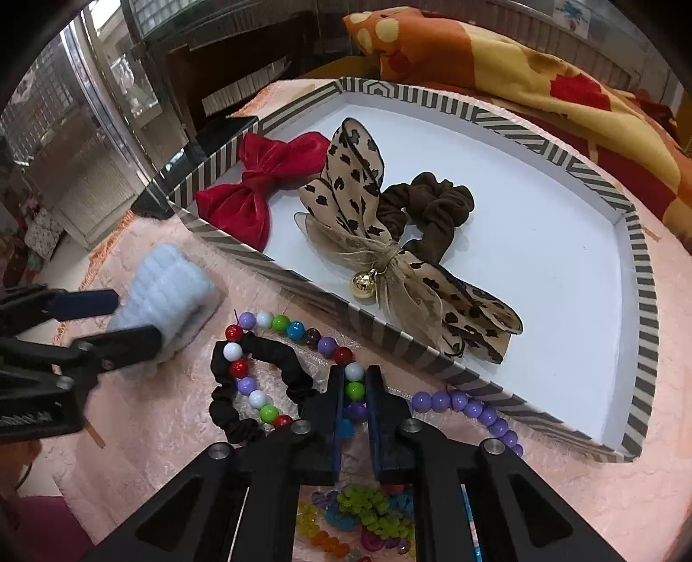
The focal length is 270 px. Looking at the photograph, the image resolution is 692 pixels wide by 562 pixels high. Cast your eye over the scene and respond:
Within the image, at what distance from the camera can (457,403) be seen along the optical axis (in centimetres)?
10.9

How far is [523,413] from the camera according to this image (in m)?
0.086

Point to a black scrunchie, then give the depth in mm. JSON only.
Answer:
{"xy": [277, 350], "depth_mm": 120}

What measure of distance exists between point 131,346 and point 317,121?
0.248m

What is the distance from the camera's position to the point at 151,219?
0.605 ft

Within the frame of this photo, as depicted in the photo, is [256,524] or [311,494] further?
[311,494]

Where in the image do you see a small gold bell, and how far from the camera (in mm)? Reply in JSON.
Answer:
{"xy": [363, 285], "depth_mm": 129}

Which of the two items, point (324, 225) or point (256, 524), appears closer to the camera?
point (256, 524)

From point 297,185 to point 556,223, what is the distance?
0.199m

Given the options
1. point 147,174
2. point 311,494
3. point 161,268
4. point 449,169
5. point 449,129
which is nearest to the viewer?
point 311,494

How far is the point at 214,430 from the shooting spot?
0.375ft

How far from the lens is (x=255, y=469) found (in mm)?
57

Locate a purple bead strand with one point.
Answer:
[472,409]

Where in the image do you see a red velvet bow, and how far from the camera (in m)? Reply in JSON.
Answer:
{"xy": [255, 186], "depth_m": 0.153}

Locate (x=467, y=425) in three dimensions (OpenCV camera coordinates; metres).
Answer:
(0.056, 0.056, 0.109)

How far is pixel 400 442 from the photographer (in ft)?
0.241

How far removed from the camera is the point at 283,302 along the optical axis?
14.1 centimetres

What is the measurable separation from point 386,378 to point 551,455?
105 millimetres

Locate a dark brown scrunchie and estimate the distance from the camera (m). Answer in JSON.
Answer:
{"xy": [437, 208], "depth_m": 0.128}

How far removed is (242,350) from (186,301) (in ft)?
0.133

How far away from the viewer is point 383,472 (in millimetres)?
63

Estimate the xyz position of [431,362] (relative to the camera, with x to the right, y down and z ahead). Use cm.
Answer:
(3.2, 2.1, 9.7)
